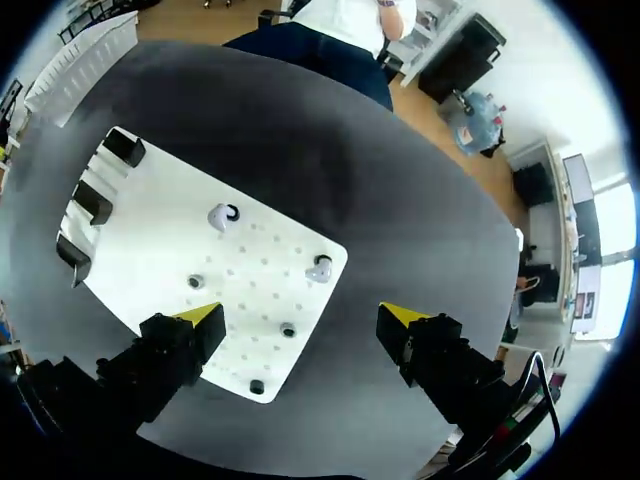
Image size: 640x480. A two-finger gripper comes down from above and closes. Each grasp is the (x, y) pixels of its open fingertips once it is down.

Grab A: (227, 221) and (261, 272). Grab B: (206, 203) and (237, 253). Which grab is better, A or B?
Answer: B

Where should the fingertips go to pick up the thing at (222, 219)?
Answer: [[201, 222], [245, 225]]

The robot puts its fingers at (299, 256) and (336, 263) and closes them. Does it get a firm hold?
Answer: Yes

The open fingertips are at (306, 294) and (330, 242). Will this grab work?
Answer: Yes

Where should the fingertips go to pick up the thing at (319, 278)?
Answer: [[289, 246], [348, 290]]

